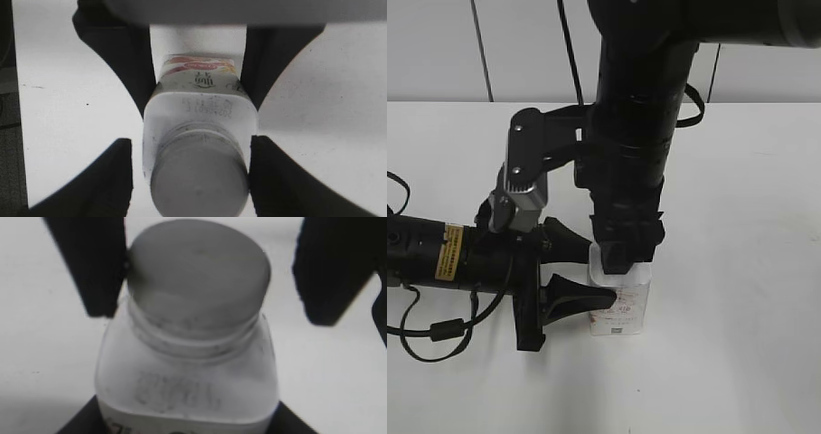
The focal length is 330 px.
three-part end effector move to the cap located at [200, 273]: 0.4 cm right, 5.6 cm up and 1.7 cm back.
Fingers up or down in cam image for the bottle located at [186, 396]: Up.
